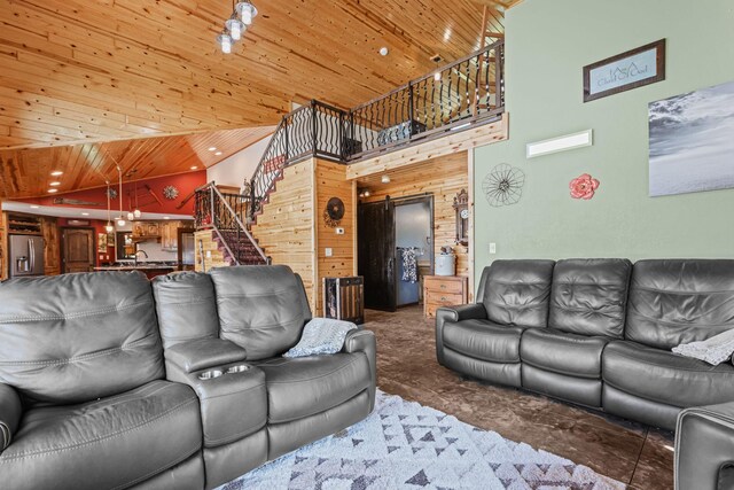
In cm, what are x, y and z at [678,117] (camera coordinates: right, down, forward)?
(274, -112, 301)

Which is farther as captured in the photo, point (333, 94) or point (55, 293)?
point (333, 94)

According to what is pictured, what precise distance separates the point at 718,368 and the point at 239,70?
7.28 meters

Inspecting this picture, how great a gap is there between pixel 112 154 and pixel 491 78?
8436 mm

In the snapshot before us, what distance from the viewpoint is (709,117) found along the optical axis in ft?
9.41

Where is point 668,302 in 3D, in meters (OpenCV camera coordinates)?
(2.20, 0.42, 2.50)

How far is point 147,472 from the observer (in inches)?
54.1

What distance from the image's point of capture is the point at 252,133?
9.23 m

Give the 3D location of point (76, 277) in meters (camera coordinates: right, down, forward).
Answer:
(-1.65, 0.18, 1.95)

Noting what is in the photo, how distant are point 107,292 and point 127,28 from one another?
4.72 m

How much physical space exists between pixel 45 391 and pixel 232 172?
10124 millimetres

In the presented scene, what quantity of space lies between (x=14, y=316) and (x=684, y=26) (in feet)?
17.1

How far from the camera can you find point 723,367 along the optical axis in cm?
188

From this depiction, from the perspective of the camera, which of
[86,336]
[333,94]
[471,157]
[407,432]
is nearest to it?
[86,336]

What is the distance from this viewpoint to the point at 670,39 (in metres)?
3.06

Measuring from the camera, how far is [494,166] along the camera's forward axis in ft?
13.9

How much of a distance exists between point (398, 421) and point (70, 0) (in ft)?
19.5

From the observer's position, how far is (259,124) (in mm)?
7320

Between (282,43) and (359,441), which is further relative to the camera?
(282,43)

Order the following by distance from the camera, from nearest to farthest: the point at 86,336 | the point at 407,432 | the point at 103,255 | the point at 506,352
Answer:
1. the point at 86,336
2. the point at 407,432
3. the point at 506,352
4. the point at 103,255

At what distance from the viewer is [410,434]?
6.97ft

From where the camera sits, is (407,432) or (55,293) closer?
(55,293)

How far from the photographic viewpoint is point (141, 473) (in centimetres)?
136
